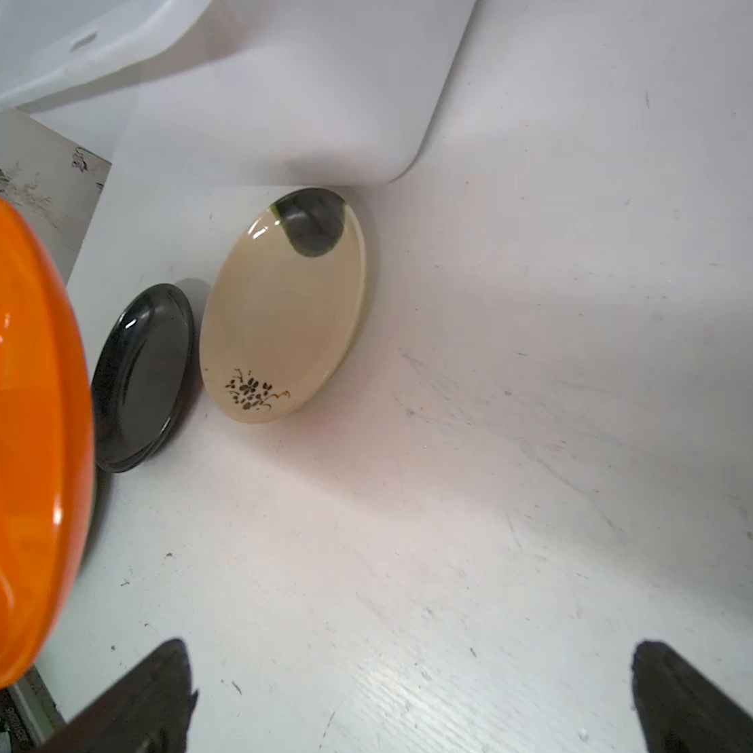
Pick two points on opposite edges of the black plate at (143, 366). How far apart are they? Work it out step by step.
True span ≈ 14.8 cm
Edge pixels: (125, 470), (155, 285)
Span in the image = √((155 - 125)² + (470 - 285)²) = 187 px
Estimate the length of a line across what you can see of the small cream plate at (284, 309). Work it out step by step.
True span ≈ 14.9 cm
Edge pixels: (241, 421), (329, 191)
Span in the image = √((329 - 241)² + (421 - 191)²) = 246 px
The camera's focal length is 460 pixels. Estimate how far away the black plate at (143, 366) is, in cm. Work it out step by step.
Distance = focal length · true span / span in the image = 460 · 14.8 / 187 = 36.4 cm
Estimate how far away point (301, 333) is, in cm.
29.9
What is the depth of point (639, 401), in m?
0.183
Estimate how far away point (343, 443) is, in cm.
26.1
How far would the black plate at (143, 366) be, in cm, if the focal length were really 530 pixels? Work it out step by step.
Distance = focal length · true span / span in the image = 530 · 14.8 / 187 = 41.9 cm
